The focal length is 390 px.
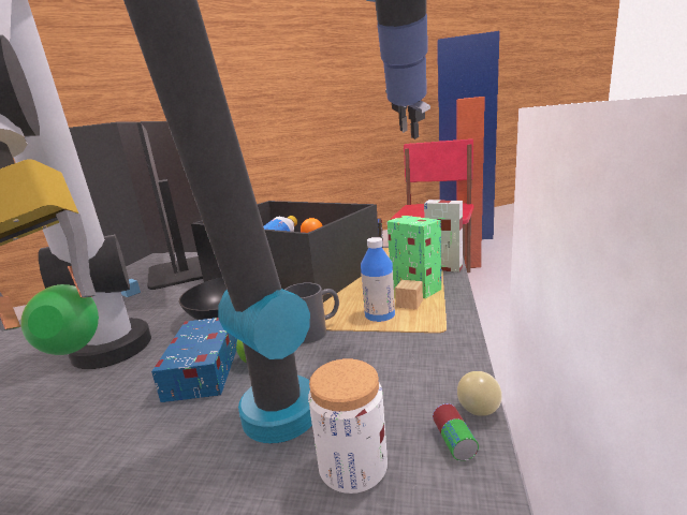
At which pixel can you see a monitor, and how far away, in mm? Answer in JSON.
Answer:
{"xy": [163, 270], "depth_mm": 1210}

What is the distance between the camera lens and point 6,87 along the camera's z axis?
1.377 ft

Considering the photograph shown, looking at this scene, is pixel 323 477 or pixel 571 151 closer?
pixel 323 477

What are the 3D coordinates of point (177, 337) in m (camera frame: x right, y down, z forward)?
(-0.291, 0.140, 0.690)

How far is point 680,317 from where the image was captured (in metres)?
0.402

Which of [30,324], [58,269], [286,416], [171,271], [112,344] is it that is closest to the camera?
[30,324]

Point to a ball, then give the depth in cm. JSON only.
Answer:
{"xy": [479, 393], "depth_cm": 50.0}

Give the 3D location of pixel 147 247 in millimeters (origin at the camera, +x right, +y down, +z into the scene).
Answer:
(-782, -41, 1568)

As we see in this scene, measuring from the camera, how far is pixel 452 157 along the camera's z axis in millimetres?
2408

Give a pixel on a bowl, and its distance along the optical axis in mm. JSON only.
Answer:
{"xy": [59, 320], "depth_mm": 420}

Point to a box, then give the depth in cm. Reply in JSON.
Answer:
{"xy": [415, 251], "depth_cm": 85.2}

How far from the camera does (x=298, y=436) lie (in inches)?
20.50

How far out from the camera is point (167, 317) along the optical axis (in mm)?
913

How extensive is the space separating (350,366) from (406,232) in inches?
18.41

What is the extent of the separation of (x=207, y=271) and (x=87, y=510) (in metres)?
0.683

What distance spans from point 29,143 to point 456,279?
0.866 m

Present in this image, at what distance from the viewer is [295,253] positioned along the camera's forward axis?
869 millimetres

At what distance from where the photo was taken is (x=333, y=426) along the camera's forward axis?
15.75 inches

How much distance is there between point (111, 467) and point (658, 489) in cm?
65.7

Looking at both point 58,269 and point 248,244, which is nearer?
point 248,244

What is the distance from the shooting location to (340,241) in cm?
93.6
